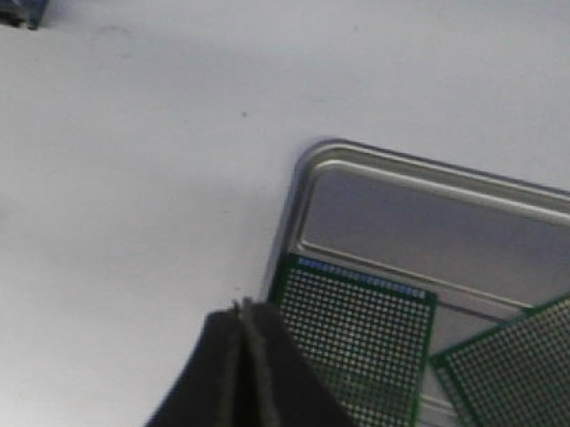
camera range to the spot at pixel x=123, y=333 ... 273 mm
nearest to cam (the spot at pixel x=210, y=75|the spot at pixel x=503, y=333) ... the spot at pixel x=503, y=333
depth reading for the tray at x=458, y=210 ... 288 mm
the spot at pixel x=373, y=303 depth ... 274 mm
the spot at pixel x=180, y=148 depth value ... 303 mm
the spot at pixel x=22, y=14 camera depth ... 316 mm
